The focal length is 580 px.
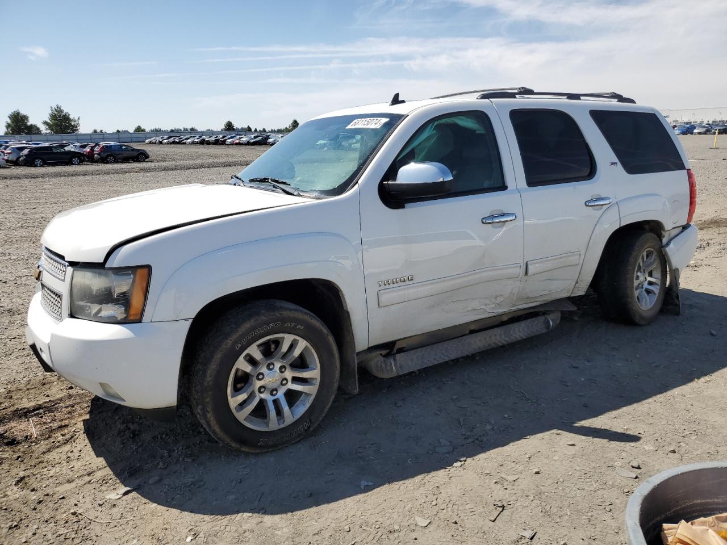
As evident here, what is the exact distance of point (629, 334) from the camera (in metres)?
5.12

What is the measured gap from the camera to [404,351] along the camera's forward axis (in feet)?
13.1

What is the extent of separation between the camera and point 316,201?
345 centimetres

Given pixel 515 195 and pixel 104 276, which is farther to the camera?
pixel 515 195

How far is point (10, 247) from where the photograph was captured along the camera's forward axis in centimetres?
970

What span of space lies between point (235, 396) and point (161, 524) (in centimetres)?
72

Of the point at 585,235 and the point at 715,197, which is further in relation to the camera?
the point at 715,197

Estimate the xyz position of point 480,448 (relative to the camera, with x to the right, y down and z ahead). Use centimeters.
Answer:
(68, 102, 339)

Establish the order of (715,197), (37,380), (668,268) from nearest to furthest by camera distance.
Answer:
(37,380) → (668,268) → (715,197)

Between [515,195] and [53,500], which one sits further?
[515,195]

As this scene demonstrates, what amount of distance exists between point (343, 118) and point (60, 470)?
2.98 metres

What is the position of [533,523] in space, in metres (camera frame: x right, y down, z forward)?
(0.80, 1.17, 2.73)

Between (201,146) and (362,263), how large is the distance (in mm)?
66458

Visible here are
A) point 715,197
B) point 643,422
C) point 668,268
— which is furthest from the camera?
point 715,197

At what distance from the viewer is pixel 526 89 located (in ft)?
15.3

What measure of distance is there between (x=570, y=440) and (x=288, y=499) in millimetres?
1683

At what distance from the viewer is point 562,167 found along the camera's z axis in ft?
14.8

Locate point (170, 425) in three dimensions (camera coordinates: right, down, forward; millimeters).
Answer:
(-1230, 974, 3707)

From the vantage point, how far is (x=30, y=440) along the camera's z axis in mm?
3555

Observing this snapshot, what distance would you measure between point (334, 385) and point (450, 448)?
0.78 m

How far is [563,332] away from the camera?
5238 mm

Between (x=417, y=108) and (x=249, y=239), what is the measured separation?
5.15 feet

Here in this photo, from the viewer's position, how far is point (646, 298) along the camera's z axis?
5234mm
